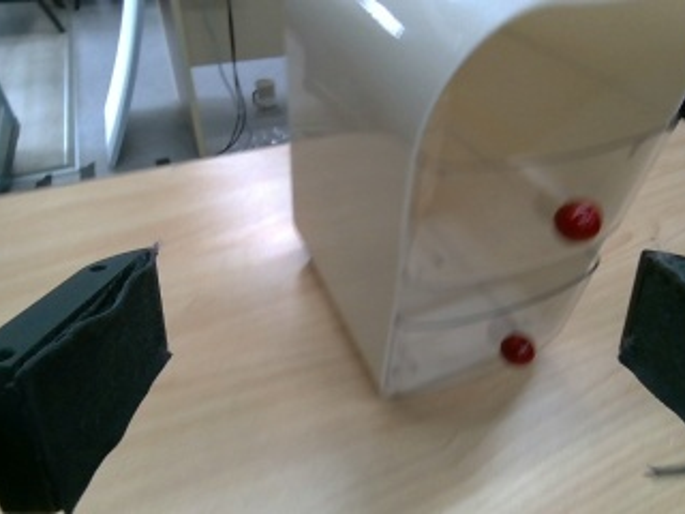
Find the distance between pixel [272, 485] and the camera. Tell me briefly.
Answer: Along the camera's viewing axis, pixel [272, 485] is 23.5 centimetres out.
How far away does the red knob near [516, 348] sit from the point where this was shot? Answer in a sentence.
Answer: The scene depth at the red knob near [516, 348] is 24.7 centimetres.
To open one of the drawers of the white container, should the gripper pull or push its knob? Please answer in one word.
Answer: Pull
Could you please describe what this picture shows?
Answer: A white, rounded-top container with clear drawer fronts and red knobs stands on a light wooden table, with dark gripper fingers at either side of the view.
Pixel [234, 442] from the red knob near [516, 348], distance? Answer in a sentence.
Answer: Measured point to point, pixel [234, 442] and the red knob near [516, 348] are 16.0 centimetres apart.
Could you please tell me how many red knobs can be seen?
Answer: Two red knobs
